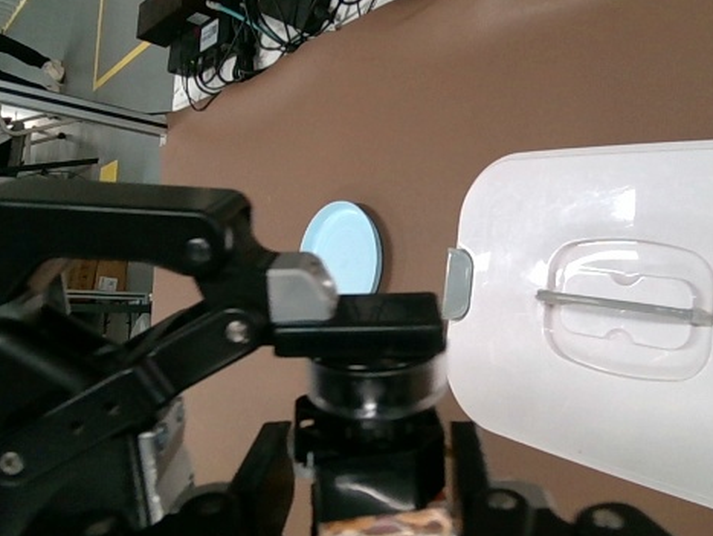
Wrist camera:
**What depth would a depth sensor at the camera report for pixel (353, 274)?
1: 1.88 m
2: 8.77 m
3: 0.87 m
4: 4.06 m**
3

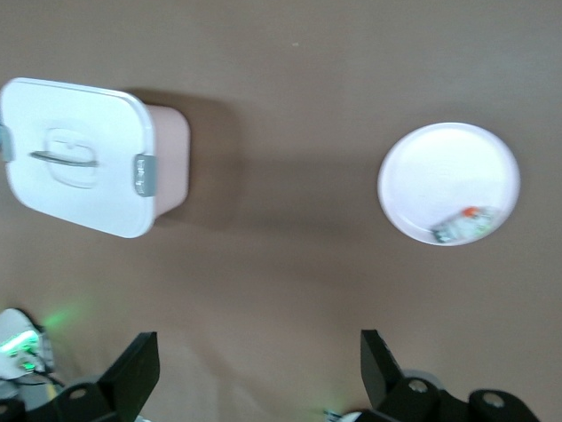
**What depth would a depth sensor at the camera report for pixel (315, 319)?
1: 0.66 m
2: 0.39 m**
1

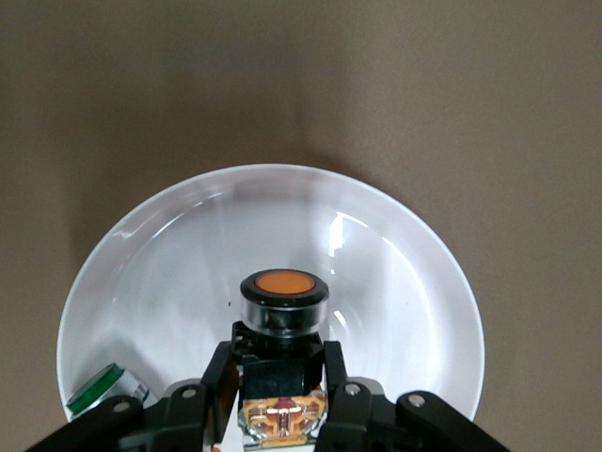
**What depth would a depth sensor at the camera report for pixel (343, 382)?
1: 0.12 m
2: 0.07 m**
1

